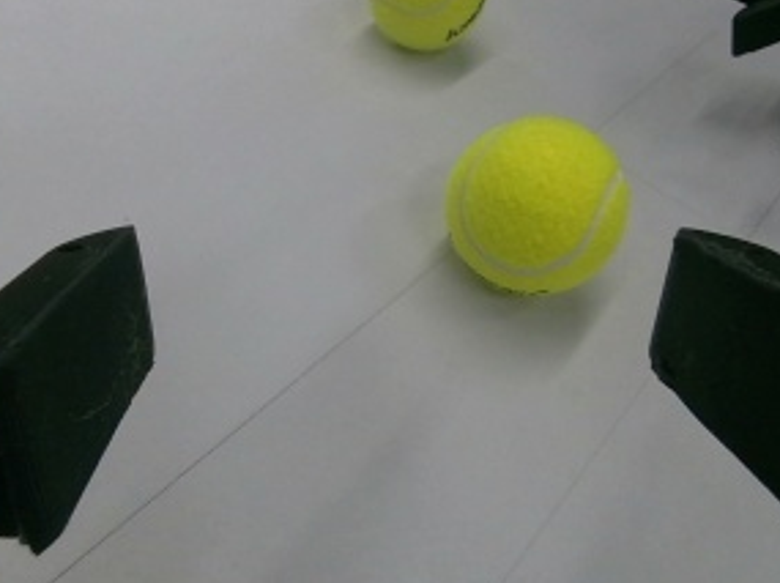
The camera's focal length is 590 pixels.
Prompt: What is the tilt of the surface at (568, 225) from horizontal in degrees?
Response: About 56 deg

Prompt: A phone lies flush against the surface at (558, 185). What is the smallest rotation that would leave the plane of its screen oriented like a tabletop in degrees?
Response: About 34 deg

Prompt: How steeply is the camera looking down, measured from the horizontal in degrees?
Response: About 50 deg

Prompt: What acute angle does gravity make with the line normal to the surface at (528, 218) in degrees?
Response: About 59 deg

